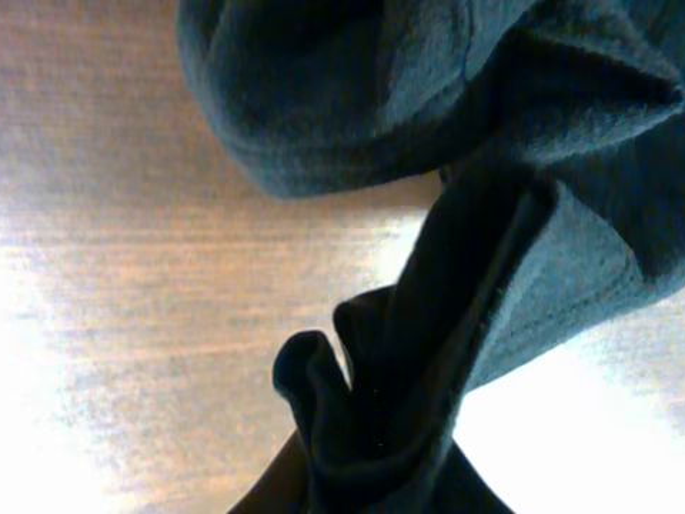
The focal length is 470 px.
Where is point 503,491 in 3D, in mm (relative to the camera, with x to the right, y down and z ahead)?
(85, 124, 238)

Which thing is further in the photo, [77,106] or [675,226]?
[675,226]

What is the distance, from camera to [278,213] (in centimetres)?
13.7

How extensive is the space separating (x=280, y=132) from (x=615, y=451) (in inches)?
10.12

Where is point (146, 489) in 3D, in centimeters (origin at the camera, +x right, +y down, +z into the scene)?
(-7.3, 8.6, 17.7)

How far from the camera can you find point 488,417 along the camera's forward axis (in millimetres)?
205

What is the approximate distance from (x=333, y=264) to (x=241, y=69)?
6.5cm

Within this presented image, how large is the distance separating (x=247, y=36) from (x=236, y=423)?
130 millimetres

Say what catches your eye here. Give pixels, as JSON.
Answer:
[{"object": "shirt", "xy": [588, 129]}, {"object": "hem", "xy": [388, 414]}]

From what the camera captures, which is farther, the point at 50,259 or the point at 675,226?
the point at 675,226

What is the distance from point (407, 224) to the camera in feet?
0.488

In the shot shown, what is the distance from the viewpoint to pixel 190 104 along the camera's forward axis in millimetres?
118

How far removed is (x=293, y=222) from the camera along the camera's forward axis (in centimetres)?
13.9

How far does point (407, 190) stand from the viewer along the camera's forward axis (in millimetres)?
143

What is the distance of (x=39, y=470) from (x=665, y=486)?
343 mm

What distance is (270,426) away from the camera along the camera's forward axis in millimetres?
176

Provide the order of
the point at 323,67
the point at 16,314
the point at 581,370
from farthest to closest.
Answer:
the point at 581,370
the point at 16,314
the point at 323,67

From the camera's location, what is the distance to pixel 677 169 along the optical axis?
0.153 metres
